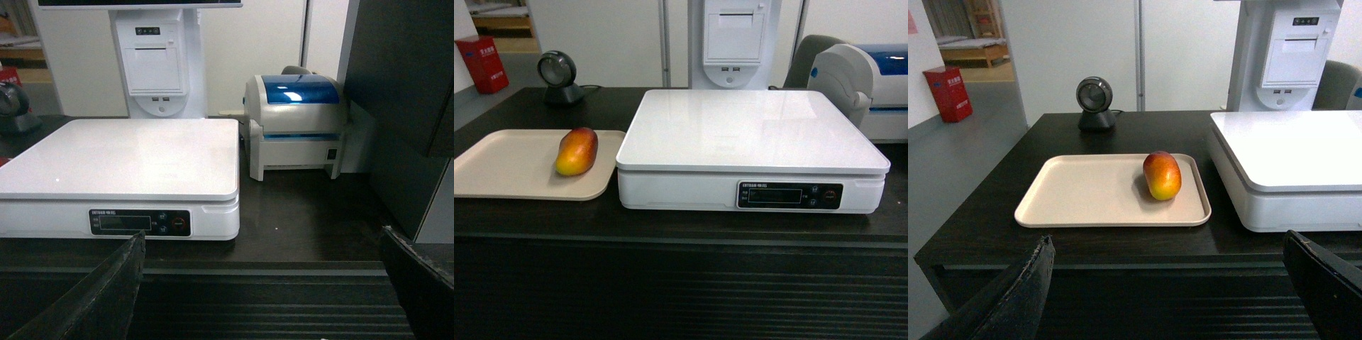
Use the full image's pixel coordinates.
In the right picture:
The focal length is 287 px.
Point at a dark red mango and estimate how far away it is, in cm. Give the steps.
Position in the image: (1163, 175)
Endpoints: (1146, 181), (1180, 170)
Apparent size = √((1180 - 1146)² + (181 - 170)²) = 36 px
Physical size ≈ 5.9 cm
Depth = focal length · physical size / apparent size = 287 · 5.9 / 36 = 47.0 cm
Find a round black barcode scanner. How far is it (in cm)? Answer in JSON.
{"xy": [1095, 102], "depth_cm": 72.7}
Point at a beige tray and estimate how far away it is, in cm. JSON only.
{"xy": [1092, 195], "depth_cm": 49.6}
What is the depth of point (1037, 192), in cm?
50.3
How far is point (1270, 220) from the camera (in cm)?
37.4
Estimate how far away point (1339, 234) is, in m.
0.397
